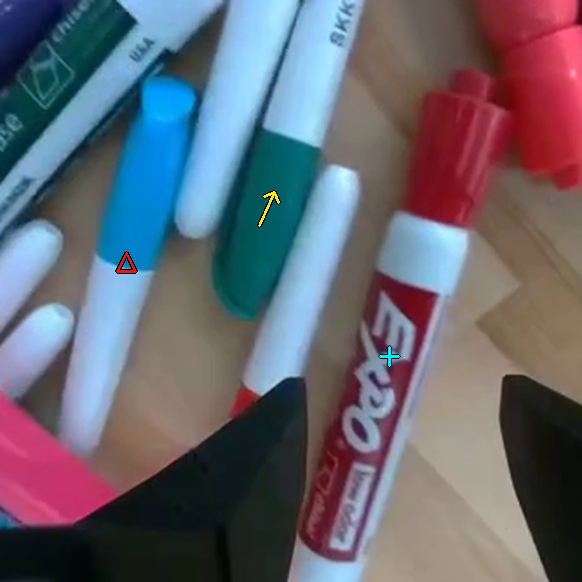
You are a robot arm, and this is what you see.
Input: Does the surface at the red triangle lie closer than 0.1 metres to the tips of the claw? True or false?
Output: True
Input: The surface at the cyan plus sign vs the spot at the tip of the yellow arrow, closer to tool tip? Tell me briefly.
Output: The surface at the cyan plus sign is the nearer one.
